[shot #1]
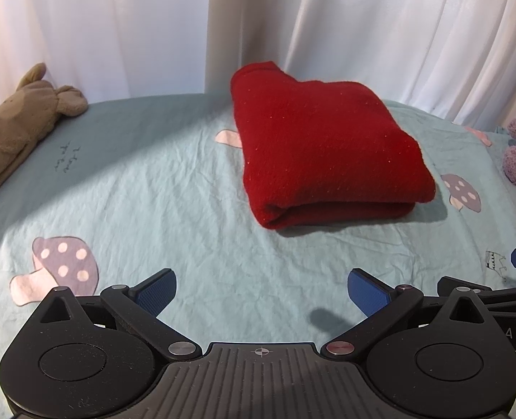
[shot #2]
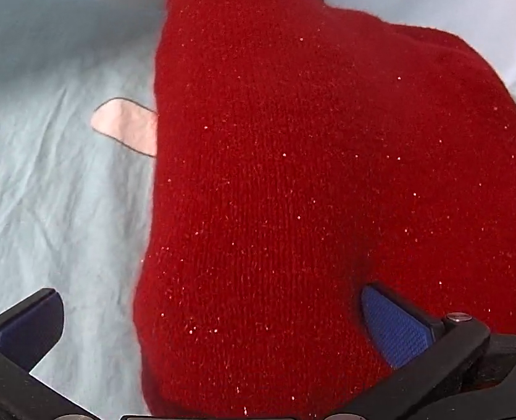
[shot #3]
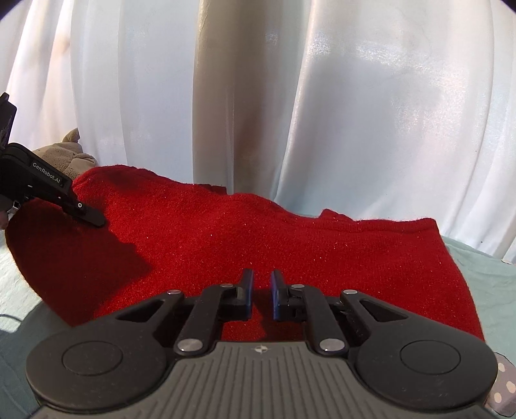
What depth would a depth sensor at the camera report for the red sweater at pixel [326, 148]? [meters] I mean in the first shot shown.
0.263 m

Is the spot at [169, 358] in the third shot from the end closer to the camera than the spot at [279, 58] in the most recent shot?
yep

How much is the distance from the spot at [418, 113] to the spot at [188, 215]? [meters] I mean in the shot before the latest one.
0.119 m

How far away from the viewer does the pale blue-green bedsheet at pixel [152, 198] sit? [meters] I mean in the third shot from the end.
0.329 m

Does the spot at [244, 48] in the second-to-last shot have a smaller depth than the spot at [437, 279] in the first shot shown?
yep

